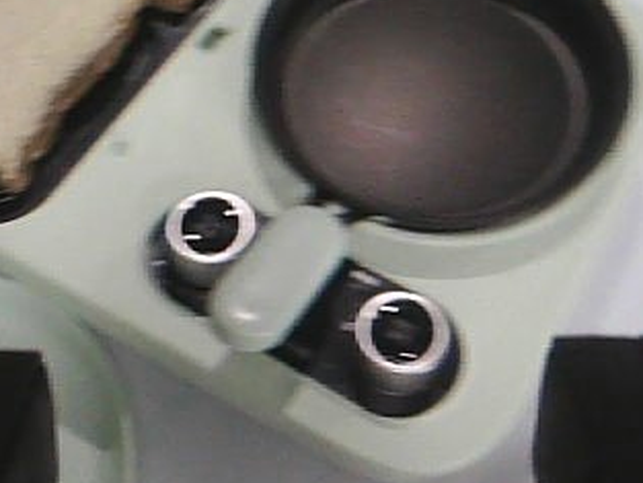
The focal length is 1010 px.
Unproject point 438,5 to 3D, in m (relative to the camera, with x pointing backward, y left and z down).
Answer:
(-0.469, -0.055, -0.111)

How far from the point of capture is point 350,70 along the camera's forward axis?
447 millimetres

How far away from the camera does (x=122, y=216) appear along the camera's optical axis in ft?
1.322

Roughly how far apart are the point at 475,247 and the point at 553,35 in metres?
0.123

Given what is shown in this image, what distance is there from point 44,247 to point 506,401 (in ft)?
0.607

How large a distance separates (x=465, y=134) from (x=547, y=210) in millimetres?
53

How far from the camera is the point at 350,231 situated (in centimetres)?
40.4

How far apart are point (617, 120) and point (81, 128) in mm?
223

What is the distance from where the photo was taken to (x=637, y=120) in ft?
1.441

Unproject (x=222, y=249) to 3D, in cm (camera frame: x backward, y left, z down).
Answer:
(-37.6, 3.7, 0.3)

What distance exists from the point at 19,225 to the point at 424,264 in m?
0.161

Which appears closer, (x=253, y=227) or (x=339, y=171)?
(x=253, y=227)

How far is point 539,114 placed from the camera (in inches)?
17.42

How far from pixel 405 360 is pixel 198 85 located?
0.511 ft

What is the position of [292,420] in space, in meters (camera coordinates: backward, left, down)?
(-0.371, 0.011, 0.064)

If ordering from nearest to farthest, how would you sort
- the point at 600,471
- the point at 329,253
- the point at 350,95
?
the point at 600,471 < the point at 329,253 < the point at 350,95

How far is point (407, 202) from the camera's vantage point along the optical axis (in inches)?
16.15

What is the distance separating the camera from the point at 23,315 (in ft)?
1.406

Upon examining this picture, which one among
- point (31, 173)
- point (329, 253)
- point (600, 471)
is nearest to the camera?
point (600, 471)

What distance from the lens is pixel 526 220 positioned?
15.92 inches

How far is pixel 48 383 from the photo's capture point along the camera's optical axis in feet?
0.349

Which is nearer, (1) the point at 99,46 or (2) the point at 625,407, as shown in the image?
(2) the point at 625,407
